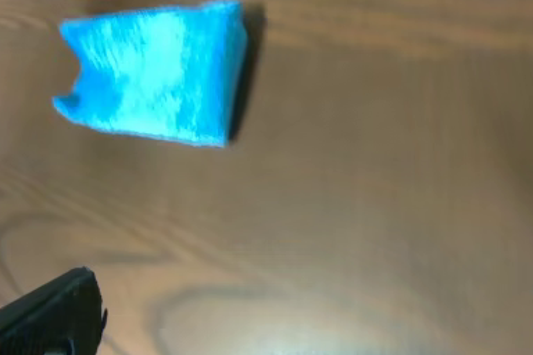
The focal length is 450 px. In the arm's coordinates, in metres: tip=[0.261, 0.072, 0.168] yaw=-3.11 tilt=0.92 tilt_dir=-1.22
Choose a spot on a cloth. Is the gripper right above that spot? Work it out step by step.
Cloth: pixel (160, 53)
Where the gripper would land: (432, 324)
Error right in the picture: about -0.182 m
Error up in the picture: about 0.194 m
Picture right, in the arm's axes = (cos(yaw), sin(yaw)) = (cos(-3.11), sin(-3.11)) = (-1.000, -0.032)
Picture up, in the arm's axes = (-sin(yaw), cos(yaw)) = (0.032, -1.000)
Move = error right * picture right + error up * picture up = -0.182 * (-1.000, -0.032) + 0.194 * (0.032, -1.000) = (0.188, -0.188) m
Target = tip + move = (0.261, 0.072) + (0.188, -0.188) = (0.449, -0.116) m
Distance to move = sqrt(0.188^2 + (-0.188)^2) = 0.266 m
Lined up (within 0.02 m)? 0.266 >= 0.02, so no
